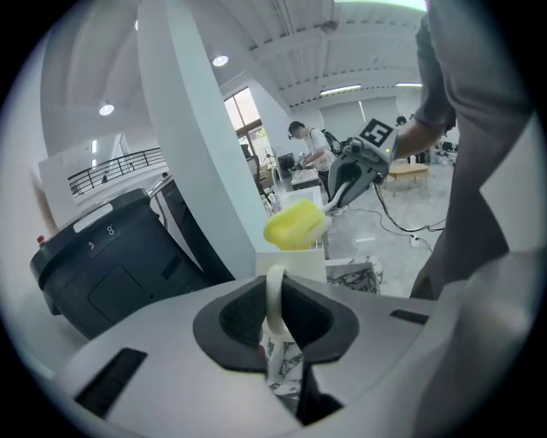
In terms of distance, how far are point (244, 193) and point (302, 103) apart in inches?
222.94

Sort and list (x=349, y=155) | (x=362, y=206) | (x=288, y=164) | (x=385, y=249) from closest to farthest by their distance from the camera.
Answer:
(x=349, y=155) → (x=385, y=249) → (x=362, y=206) → (x=288, y=164)

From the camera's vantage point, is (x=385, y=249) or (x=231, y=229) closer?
(x=231, y=229)

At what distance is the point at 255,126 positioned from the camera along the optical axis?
457.9 centimetres

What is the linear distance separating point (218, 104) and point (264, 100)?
5193 mm

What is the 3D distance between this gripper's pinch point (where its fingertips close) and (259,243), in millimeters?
420

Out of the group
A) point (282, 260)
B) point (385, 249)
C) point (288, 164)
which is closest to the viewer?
point (282, 260)

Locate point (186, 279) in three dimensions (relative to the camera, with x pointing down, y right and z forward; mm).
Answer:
(281, -368, 465)

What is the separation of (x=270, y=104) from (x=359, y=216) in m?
4.84

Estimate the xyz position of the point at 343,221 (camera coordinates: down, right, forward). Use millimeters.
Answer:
(114, 1161, 1911)

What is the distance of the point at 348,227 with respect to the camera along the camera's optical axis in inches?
69.85

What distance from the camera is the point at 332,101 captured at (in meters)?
3.66

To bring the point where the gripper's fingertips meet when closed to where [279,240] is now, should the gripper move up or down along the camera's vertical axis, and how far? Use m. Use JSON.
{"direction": "up", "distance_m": 0.026}

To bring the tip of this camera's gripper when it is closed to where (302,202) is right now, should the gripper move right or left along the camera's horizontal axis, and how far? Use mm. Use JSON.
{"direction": "right", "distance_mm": 31}

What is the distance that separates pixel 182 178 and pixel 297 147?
4979mm

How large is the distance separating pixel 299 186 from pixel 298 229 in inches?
71.53

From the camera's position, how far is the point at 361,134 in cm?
20.0

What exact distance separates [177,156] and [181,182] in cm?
9.8

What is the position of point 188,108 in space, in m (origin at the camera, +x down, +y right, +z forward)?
(-0.319, -0.247, 0.275)

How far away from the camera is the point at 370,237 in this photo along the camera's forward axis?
145.2 centimetres

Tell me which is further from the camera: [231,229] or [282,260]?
[231,229]

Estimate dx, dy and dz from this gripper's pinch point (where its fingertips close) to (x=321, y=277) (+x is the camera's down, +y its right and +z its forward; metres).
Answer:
(0.015, 0.047, 0.016)

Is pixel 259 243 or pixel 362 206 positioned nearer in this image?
pixel 259 243

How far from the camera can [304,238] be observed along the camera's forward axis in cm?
13.9

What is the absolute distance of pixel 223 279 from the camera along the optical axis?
88.3 centimetres

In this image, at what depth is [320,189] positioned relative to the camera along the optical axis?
1.24 meters

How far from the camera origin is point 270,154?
196.54 inches
